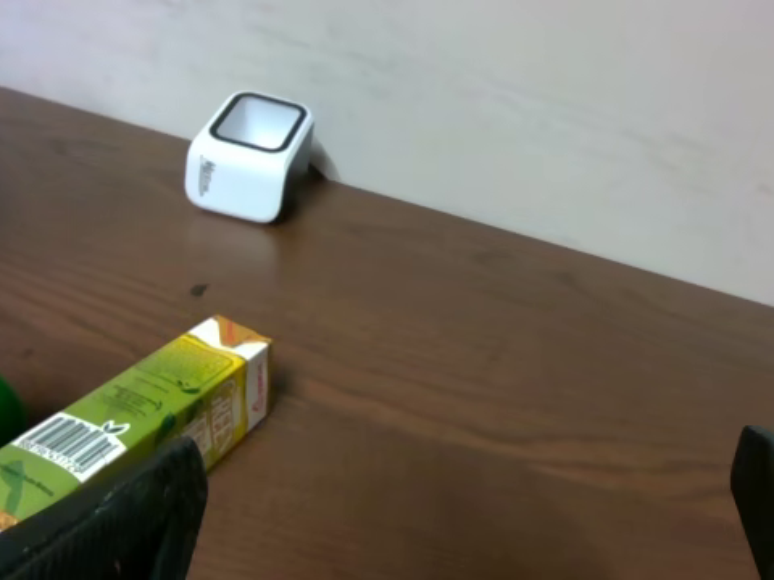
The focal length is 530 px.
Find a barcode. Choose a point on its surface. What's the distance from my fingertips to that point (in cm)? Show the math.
Where the fingertips would meet: at (458, 479), depth: about 9.5 cm
Barcode: at (68, 442), depth: about 19.3 cm
Ahead = object depth - fingertip depth = 19.3 - 9.5 = 9.8 cm
Right of the fingertips: about -14.6 cm
Down from the fingertips: about 2.3 cm
Distance = sqrt(ahead^2 + right^2 + down^2) = sqrt(9.8^2 + (-14.6)^2 + 2.3^2) = 17.7 cm
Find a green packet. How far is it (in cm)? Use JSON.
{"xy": [191, 393], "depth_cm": 22.9}
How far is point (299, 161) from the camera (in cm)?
51.1
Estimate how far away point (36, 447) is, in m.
0.188
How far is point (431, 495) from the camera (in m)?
0.284
